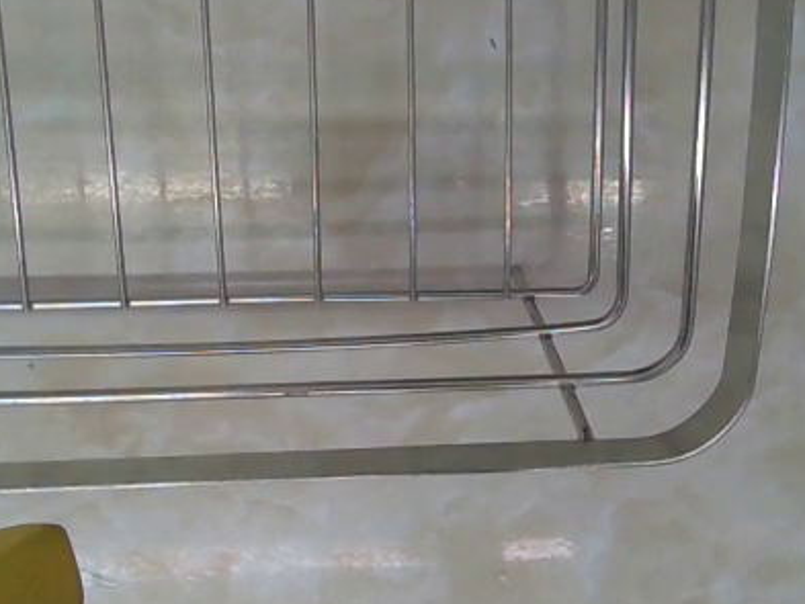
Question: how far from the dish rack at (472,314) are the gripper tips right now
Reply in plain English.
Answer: 0.193 metres in a straight line.

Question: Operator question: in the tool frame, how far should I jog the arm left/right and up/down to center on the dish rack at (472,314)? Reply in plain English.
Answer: Go 0.001 metres to the right and 0.069 metres down.

